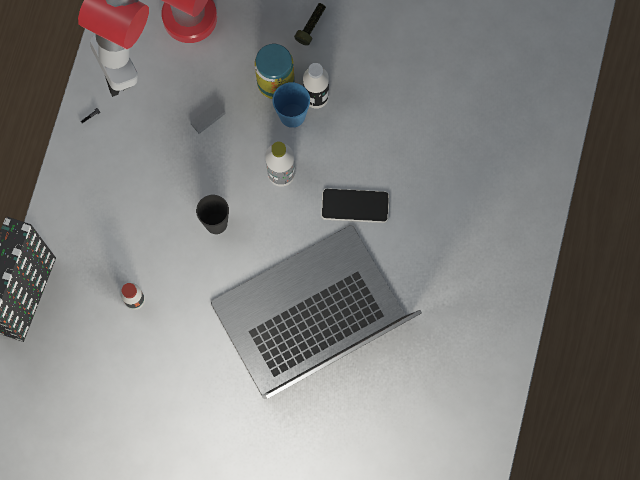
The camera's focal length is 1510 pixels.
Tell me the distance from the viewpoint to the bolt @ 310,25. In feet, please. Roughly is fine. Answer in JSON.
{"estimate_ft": 11}
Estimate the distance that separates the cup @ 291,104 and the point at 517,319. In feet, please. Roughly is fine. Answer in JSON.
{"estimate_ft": 2}
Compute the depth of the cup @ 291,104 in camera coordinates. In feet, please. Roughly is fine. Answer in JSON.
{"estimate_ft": 11}
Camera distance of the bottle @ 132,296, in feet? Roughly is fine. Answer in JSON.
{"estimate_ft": 10}
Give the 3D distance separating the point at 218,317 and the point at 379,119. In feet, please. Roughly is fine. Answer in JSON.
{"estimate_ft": 2}
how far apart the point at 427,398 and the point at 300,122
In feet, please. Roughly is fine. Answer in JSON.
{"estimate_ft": 2}
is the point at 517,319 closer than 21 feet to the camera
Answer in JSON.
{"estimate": true}
